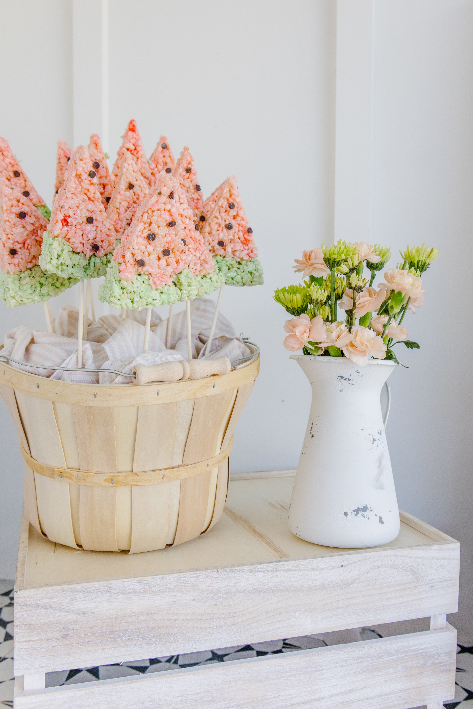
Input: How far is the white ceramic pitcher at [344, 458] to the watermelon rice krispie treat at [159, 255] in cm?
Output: 34
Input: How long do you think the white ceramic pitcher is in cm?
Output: 24
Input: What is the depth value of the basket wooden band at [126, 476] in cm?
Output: 88
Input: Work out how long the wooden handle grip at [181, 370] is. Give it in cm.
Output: 11
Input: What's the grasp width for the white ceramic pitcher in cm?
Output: 11
